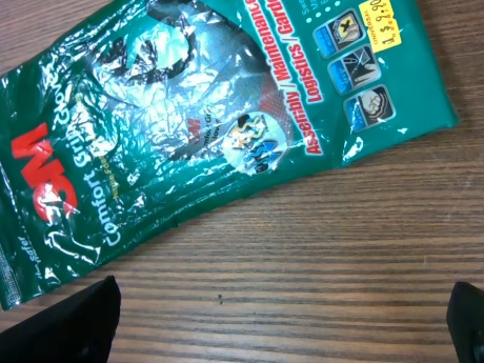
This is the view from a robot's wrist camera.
Q1. The yellow label seen at (x=377, y=11) should sit in the middle of the final image. Trimming is not allowed, only adding canvas: which side, right or left?
A1. Right

Q2. To put a marker next to the yellow label seen at (x=377, y=11) on the side farthest from the green pouch seen at (x=220, y=89), should it go on the left or right of the yellow label seen at (x=377, y=11) in the photo?
A2. Right

Q3. Suppose the picture is drawn on a screen starting at its bottom row. Which shows up first, the green pouch seen at (x=220, y=89) or the yellow label seen at (x=377, y=11)?
A3. The green pouch

